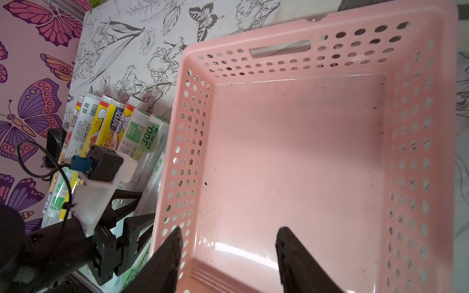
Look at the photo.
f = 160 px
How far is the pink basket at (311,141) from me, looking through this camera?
21.4 centimetres.
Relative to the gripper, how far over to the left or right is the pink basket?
Right by 10.4 centimetres.
